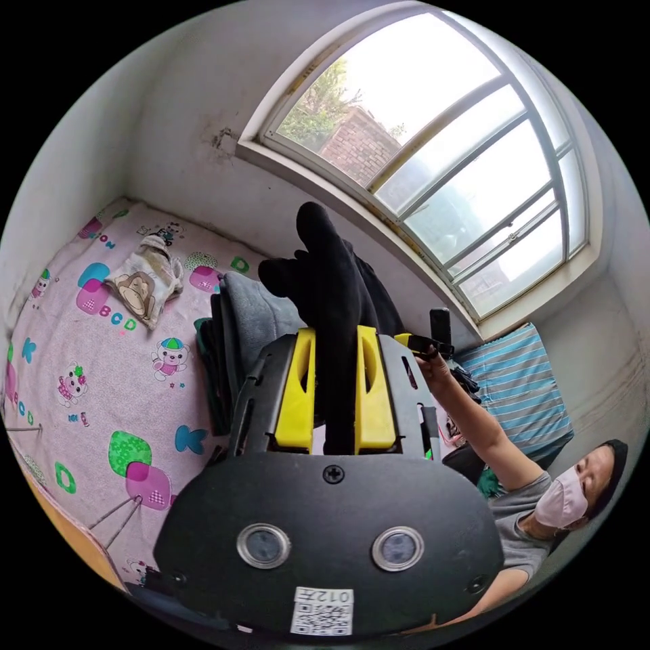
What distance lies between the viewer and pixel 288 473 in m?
0.047

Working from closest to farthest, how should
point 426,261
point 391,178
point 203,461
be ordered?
1. point 203,461
2. point 391,178
3. point 426,261

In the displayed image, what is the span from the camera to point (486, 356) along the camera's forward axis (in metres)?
1.789

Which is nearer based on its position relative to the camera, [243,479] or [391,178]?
[243,479]

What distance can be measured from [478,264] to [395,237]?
1059 millimetres

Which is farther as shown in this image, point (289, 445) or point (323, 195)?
point (323, 195)

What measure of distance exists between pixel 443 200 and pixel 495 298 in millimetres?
1582

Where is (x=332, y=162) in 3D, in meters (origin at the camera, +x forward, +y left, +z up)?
(0.824, -0.031, 0.934)

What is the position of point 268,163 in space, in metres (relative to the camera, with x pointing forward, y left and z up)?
(0.606, 0.251, 0.710)

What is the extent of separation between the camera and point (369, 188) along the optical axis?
0.941m

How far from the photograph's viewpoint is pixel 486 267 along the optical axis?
1.425 meters

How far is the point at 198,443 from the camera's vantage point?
448 mm

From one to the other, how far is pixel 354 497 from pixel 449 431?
6.418ft

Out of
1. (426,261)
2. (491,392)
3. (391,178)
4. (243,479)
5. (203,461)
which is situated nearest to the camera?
(243,479)

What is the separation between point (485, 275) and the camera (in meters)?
1.503

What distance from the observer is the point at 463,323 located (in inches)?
62.69

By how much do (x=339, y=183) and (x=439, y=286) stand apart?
0.952 metres

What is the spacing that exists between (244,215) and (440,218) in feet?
4.191

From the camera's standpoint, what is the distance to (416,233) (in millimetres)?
1190

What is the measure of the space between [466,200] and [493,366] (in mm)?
1776

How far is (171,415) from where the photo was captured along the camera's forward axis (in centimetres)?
43.7

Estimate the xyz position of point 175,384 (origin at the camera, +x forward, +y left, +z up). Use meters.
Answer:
(0.488, 0.494, -0.176)

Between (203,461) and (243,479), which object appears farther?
(203,461)
